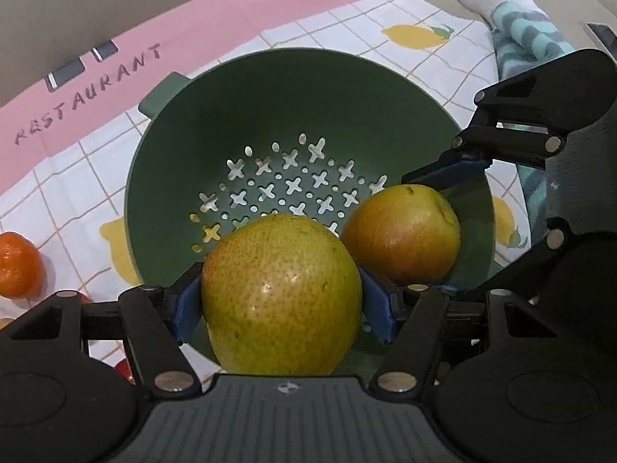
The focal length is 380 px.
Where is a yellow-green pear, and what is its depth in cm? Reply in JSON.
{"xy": [281, 294], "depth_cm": 10.9}
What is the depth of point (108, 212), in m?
0.26
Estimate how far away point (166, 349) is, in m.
0.07
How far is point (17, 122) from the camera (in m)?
0.30
